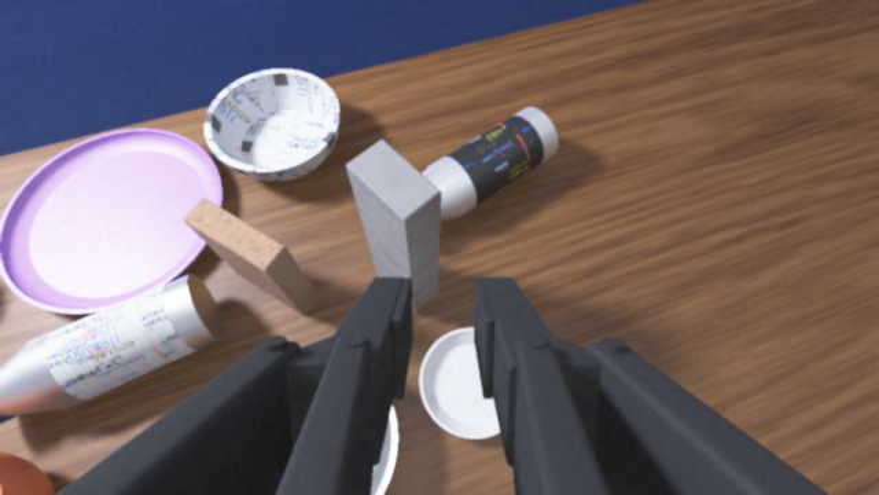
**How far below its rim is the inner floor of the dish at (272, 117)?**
Approximately 0.03 m

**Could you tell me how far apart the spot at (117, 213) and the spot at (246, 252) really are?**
Approximately 0.18 m

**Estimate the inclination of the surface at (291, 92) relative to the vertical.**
Approximately 25°

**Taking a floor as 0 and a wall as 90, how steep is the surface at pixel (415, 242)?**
Approximately 90°

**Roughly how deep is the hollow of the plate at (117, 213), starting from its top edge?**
Approximately 0.01 m

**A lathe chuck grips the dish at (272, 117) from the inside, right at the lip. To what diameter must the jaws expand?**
Approximately 0.09 m

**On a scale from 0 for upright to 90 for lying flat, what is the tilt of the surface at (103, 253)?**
Approximately 90°

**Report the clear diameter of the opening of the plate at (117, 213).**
Approximately 0.15 m

